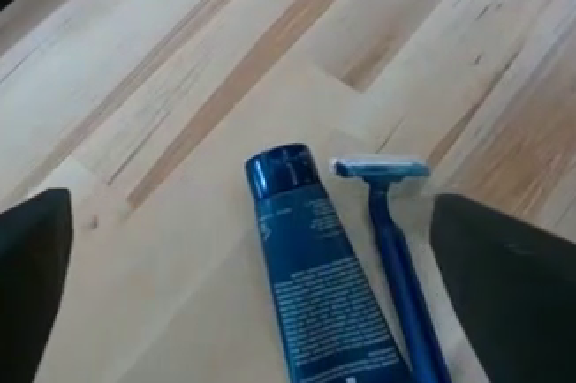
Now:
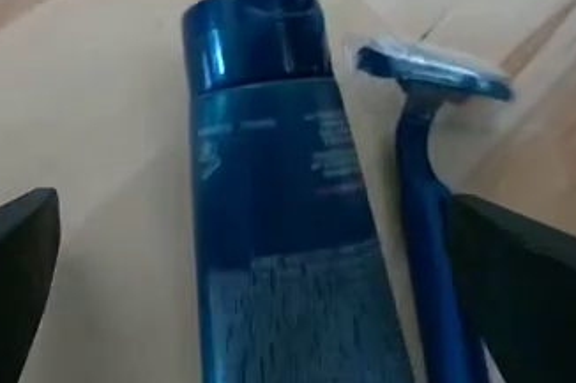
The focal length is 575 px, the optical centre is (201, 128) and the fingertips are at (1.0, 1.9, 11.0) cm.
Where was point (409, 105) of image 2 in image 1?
[371, 188]
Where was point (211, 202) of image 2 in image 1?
[269, 250]
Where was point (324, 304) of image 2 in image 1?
[330, 290]
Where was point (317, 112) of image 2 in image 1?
[311, 201]
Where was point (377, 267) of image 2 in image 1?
[355, 269]
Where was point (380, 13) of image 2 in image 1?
[356, 136]
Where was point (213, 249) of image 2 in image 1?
[274, 272]
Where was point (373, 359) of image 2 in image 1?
[360, 314]
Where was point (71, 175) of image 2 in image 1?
[205, 251]
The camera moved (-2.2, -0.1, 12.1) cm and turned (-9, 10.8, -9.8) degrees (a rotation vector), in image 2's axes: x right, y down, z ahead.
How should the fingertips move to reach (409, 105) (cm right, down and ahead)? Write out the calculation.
In image 1: (371, 188)
Lens distortion: small
With the camera's turn undone = (371, 188) rotated by (9, -10.8, 9.8) degrees = (253, 115)
Parallax in x = 253 - 409 = -156 px
Pixels from centre = 253 - 201 = 52 px
Depth = (focal length · move right - pixels from centre · move ahead) / parallax = (575 · (-2.2) - 52 · 12.1) / (-156) = (-1265 - 629.2) / (-156) = -1894.2 / (-156) = 12.1 cm
Right of the camera = (x - centre x) · depth / focal length = (409 - 201) · 12.1 / 575 = 4.4 cm
Down from the camera = (y - centre y) · depth / focal length = (105 - 128) · 12.1 / 575 = -0.5 cm
From the fingertips = (right, down, depth) - fingertips = (4.4, -0.5, 12.1) - (1.0, 1.9, 11.0) = (3.4, -2.4, 1.1) cm
Would the fingertips close on that exact spot? no
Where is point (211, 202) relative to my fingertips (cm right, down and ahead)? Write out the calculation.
In image 1: (269, 250)
Lens distortion: small
With the camera's turn undone = (269, 250) rotated by (9, -10.8, 9.8) degrees = (147, 158)
Parallax in x = 147 - 211 = -64 px
Pixels from centre = 147 - 201 = -54 px
Depth = (focal length · move right - pixels from centre · move ahead) / parallax = (575 · (-2.2) - (-54) · 12.1) / (-64) = (-1265 - (-653.4)) / (-64) = -611.6 / (-64) = 9.6 cm
Right of the camera = (x - centre x) · depth / focal length = (211 - 201) · 9.6 / 575 = 0.2 cm
Down from the camera = (y - centre y) · depth / focal length = (202 - 128) · 9.6 / 575 = 1.2 cm
From the fingertips = (right, down, depth) - fingertips = (0.2, 1.2, 9.6) - (1.0, 1.9, 11.0) = (-0.8, -0.7, -1.4) cm
Would the fingertips close on that exact spot? maybe
